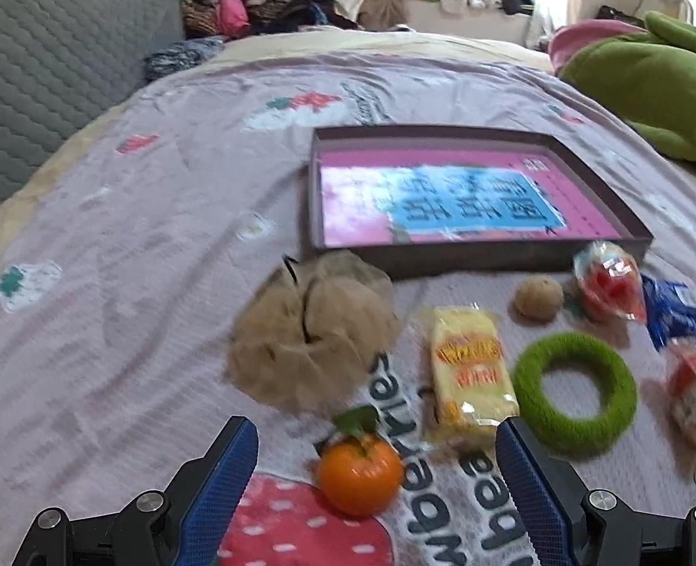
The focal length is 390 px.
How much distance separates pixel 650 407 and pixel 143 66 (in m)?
1.41

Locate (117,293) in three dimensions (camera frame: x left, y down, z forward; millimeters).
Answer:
(179, 4, 261)

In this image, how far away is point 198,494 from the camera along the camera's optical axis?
0.07 meters

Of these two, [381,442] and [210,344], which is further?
[210,344]

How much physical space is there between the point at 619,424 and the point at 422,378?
0.11 meters

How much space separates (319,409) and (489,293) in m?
0.14

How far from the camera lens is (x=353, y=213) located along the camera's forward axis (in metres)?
0.34

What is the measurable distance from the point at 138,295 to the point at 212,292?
6.1 centimetres

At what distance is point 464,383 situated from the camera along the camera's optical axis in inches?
7.08

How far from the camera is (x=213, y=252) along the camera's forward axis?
292 mm

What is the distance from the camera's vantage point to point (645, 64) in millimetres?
523

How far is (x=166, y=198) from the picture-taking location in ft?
1.19

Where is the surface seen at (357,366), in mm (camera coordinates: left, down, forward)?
(-5, 43, 198)

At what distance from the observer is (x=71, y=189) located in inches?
15.98

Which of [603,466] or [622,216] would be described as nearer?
[603,466]

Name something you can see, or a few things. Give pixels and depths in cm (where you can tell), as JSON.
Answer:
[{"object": "beige mesh puff", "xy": [312, 332]}, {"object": "bed", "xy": [92, 292], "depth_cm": 26.5}, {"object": "small orange", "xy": [358, 473], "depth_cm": 14.9}, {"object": "yellow packet", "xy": [468, 373], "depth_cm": 18.4}]

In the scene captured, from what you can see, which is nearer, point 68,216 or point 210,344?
point 210,344

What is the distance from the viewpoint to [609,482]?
0.465ft
